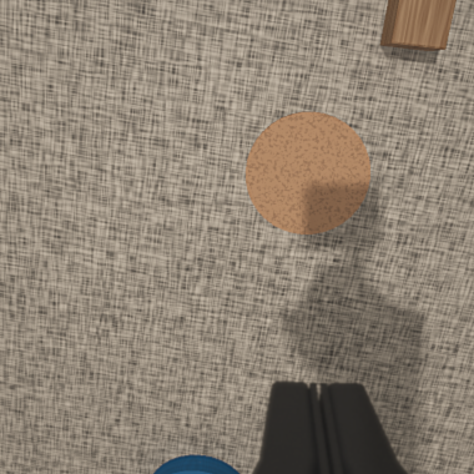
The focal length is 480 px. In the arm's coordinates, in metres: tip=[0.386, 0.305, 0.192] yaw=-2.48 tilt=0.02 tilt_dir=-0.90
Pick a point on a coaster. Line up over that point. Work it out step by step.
Coaster: pixel (307, 172)
Spot straight below the gripper: (282, 166)
Error right in the image ≈ 0.017 m
Error up in the image ≈ -0.004 m
Image right, in the arm's axes = (cos(yaw), sin(yaw)) = (cos(-2.48), sin(-2.48)) = (-0.789, -0.614)
Image up, in the arm's axes = (-sin(yaw), cos(yaw)) = (0.614, -0.789)
Move = error right · image right + error up · image up = 0.017 · (-0.789, -0.614) + (-0.004) · (0.614, -0.789) = (-0.016, -0.007) m
Goal = tip + move = (0.386, 0.305) + (-0.016, -0.007) = (0.370, 0.298) m
Distance to move = √((-0.016)² + (-0.007)²) = 0.017 m
Lined up to begin with (within 0.02 m)? 0.017 < 0.02, so yes
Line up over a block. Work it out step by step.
Block: pixel (418, 18)
Spot straight below the gripper: (282, 166)
Error right in the image ≈ 0.073 m
Error up in the image ≈ 0.091 m
Image right, in the arm's axes = (cos(yaw), sin(yaw)) = (cos(-2.48), sin(-2.48)) = (-0.789, -0.614)
Image up, in the arm's axes = (-sin(yaw), cos(yaw)) = (0.614, -0.789)
Move = error right · image right + error up · image up = 0.073 · (-0.789, -0.614) + 0.091 · (0.614, -0.789) = (-0.002, -0.117) m
Goal = tip + move = (0.386, 0.305) + (-0.002, -0.117) = (0.384, 0.188) m
Distance to move = √((-0.002)² + (-0.117)²) = 0.117 m
Lined up to begin with (within 0.02 m)? 0.117 ≥ 0.02, so no
